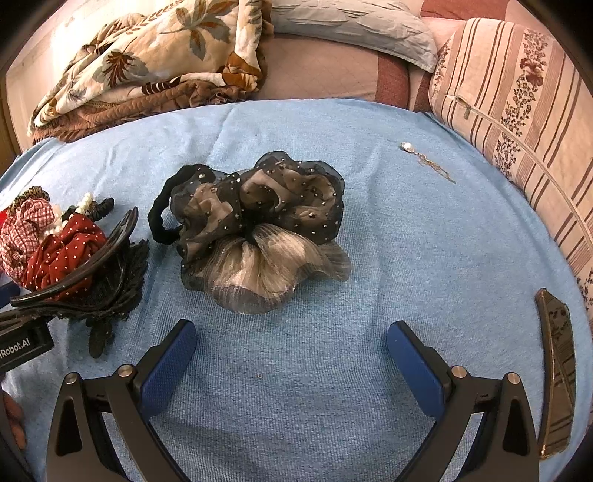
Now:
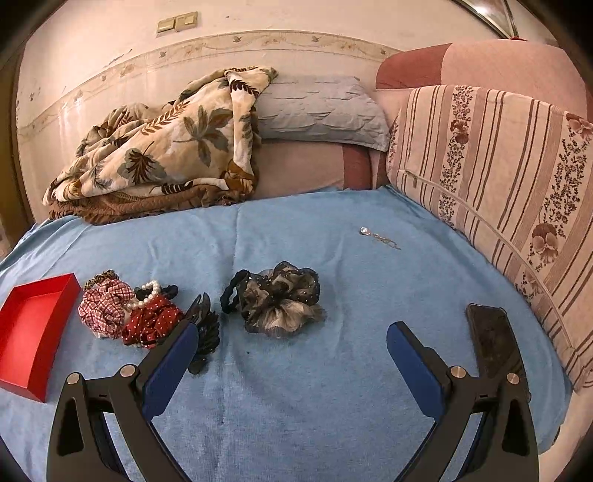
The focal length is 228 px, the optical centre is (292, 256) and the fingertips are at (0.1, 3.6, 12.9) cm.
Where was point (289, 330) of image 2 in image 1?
[266, 296]
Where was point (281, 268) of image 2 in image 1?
[270, 165]
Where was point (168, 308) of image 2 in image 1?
[82, 236]
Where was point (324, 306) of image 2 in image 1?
[347, 249]
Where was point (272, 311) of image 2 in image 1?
[235, 249]
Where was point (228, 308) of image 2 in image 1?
[166, 235]
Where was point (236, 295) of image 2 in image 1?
[172, 210]
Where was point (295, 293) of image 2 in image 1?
[291, 213]
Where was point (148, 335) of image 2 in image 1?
[42, 279]
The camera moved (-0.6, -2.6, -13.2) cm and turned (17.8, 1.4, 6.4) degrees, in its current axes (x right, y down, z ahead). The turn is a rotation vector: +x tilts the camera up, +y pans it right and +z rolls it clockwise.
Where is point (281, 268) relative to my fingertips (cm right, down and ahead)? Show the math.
Match in image 1: (270, 165)
Lens distortion: too large to triangulate
Depth ≈ 26.4 cm
Right of the camera = (x - centre x) · depth / focal length = (281 - 292) · 26.4 / 228 = -1.3 cm
Down from the camera = (y - centre y) · depth / focal length = (268 - 256) · 26.4 / 228 = 1.4 cm
From the fingertips = (right, down, depth) - fingertips = (-1.3, 1.4, 26.4) - (0.1, 3.6, 12.9) = (-1.4, -2.2, 13.5) cm
Between the fingers? no
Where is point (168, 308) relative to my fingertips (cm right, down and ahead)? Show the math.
Match in image 1: (82, 236)
Lens distortion: too large to triangulate
Depth ≈ 23.4 cm
Right of the camera ≈ -14.5 cm
Down from the camera ≈ 6.1 cm
From the fingertips = (right, down, depth) - fingertips = (-14.5, 6.1, 23.4) - (0.1, 3.6, 12.9) = (-14.6, 2.5, 10.5) cm
Between the fingers? no
